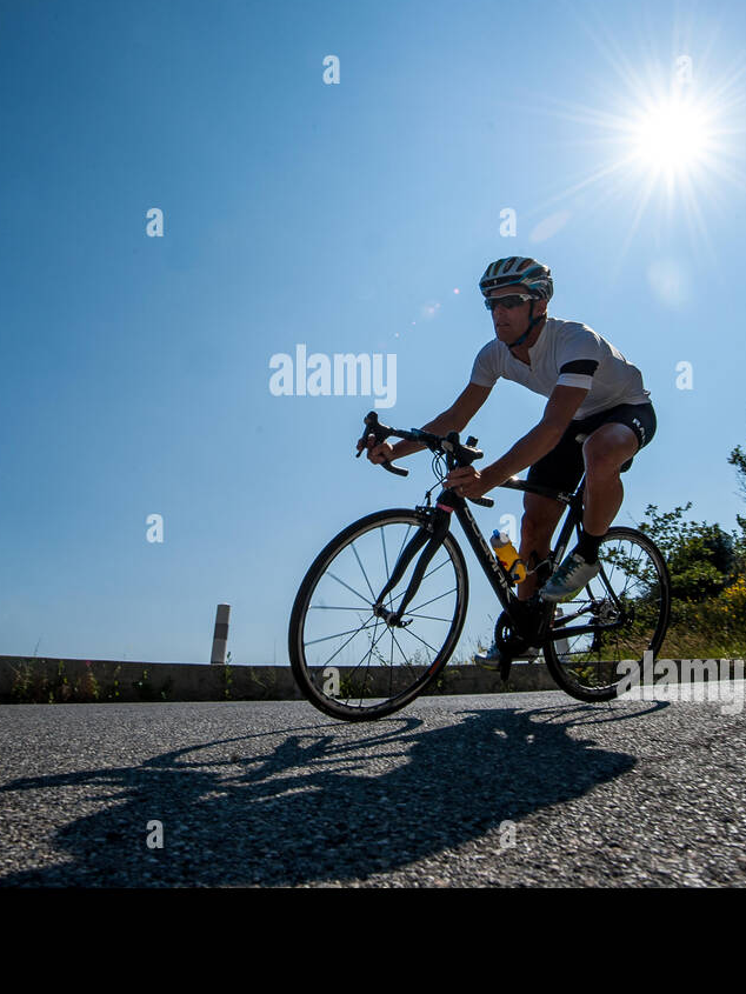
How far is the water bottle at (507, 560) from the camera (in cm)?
370.7
